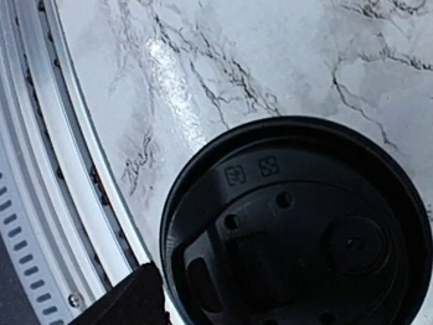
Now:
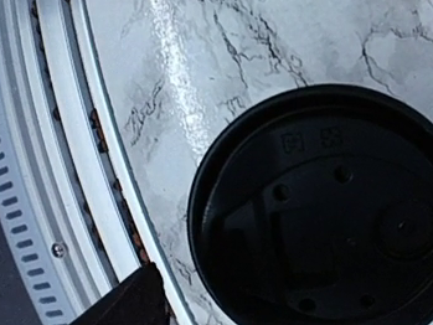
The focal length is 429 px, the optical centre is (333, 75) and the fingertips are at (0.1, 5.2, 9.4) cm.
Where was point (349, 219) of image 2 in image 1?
[298, 241]
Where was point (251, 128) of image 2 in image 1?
[206, 166]
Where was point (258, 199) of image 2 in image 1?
[212, 229]
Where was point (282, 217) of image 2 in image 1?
[239, 244]
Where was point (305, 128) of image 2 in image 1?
[245, 160]
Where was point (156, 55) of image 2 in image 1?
[143, 108]
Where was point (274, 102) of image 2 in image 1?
[224, 139]
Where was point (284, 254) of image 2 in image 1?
[244, 279]
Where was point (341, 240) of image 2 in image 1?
[293, 261]
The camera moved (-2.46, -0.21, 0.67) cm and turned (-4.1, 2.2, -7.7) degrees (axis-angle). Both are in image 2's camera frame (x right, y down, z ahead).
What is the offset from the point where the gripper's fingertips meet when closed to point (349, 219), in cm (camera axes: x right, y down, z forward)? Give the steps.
Match in image 1: (298, 241)
Lens distortion: large, but it mostly cancels out here
Without the rotation = (298, 241) rotated by (4.1, -2.2, 7.7) degrees = (263, 200)
Shift in x = 263 - 349 = -86 px
Pixels from centre = 263 - 333 = -70 px
Depth = (focal length · move right - pixels from centre · move ahead) / shift = (429 · (-2.46) - (-70) · 0.67) / (-86) = (-1055.34 - (-46.9)) / (-86) = -1008.44 / (-86) = 11.7 cm
Right of the camera ≈ 0.5 cm
Down from the camera ≈ 4.1 cm
Offset = (right, down, depth) - fingertips = (0.5, 4.1, 11.7) - (0.1, 5.2, 9.4) = (0.4, -1.1, 2.3) cm
Between the fingers? no
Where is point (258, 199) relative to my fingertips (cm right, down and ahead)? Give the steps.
Match in image 1: (212, 229)
Lens distortion: too large to triangulate
Depth ≈ 11.1 cm
Right of the camera = (x - centre x) · depth / focal length = (258 - 333) · 11.1 / 429 = -1.9 cm
Down from the camera = (y - centre y) · depth / focal length = (199 - 75) · 11.1 / 429 = 3.2 cm
Offset = (right, down, depth) - fingertips = (-1.9, 3.2, 11.1) - (0.1, 5.2, 9.4) = (-2.0, -2.0, 1.7) cm
Between the fingers? no
